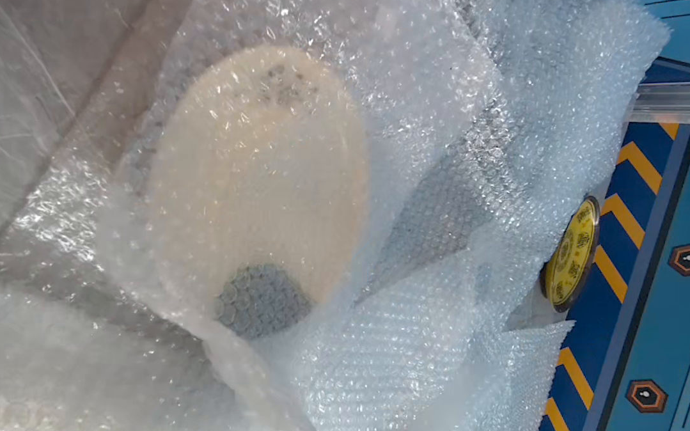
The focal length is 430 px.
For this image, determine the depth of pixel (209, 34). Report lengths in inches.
About 8.1 in.
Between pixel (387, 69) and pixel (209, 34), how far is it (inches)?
About 5.0 in.
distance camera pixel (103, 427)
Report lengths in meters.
About 0.199 m.
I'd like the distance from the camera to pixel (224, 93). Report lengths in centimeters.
About 21.8 cm.
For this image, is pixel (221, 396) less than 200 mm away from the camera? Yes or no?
No.
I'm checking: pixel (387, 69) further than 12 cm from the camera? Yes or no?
Yes.
